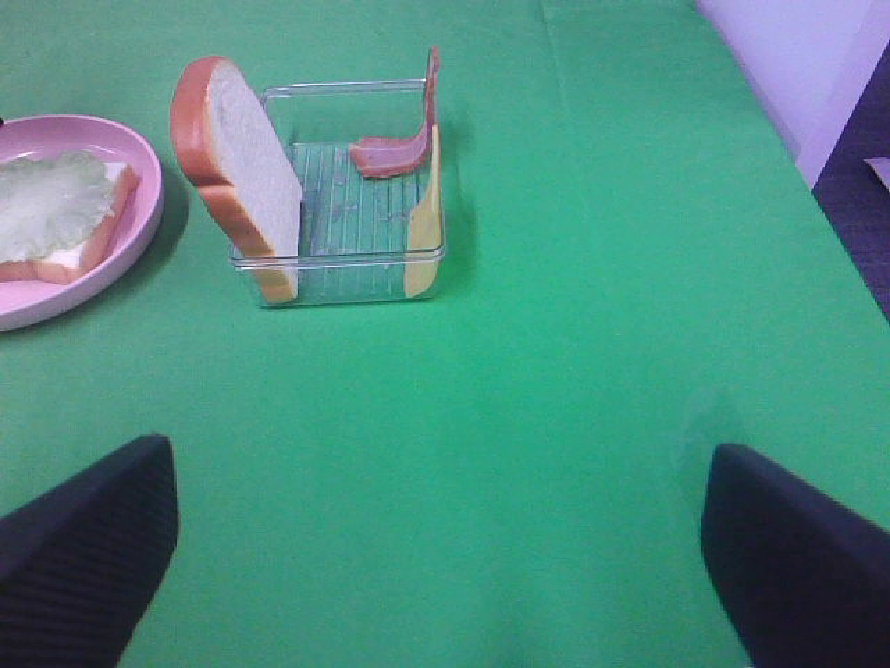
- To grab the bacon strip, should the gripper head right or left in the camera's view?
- Left
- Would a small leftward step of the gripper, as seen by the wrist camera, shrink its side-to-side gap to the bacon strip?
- Yes
